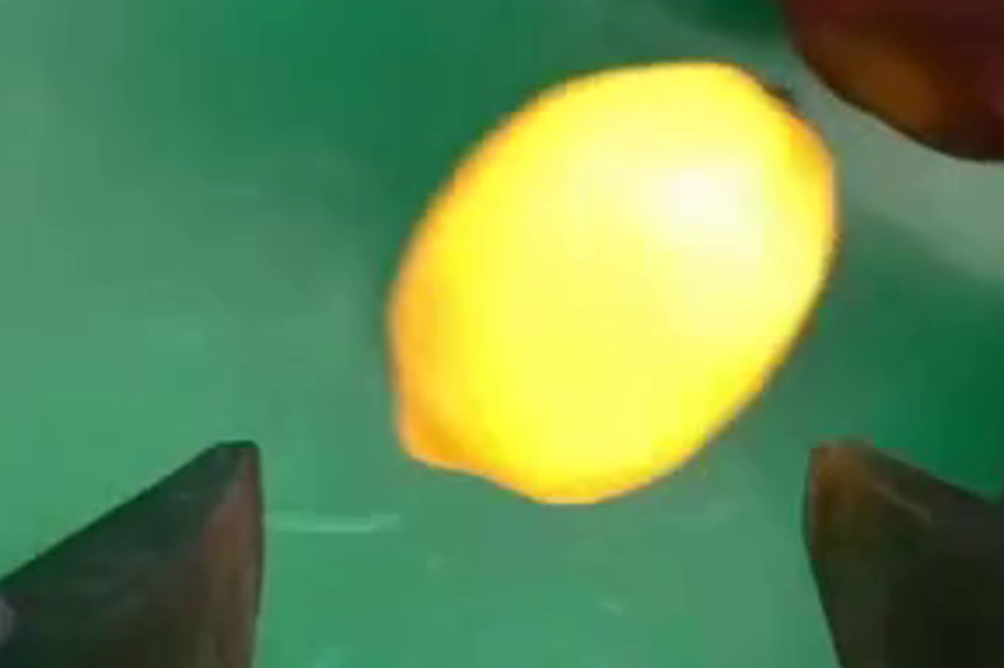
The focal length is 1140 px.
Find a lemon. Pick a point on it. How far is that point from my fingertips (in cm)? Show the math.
Where the fingertips would meet: at (558, 494), depth ~ 10.9 cm
Lemon: at (617, 260), depth ~ 13.9 cm
Ahead = object depth - fingertip depth = 13.9 - 10.9 = 3.0 cm
Right of the fingertips ~ 1.0 cm
Down from the fingertips ~ -2.3 cm
Distance = sqrt(ahead**2 + right**2 + down**2) = sqrt(3.0**2 + 1.0**2 + (-2.3)**2) = 3.9 cm
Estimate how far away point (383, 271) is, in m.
0.185
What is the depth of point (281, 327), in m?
0.186
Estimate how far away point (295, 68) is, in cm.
17.3
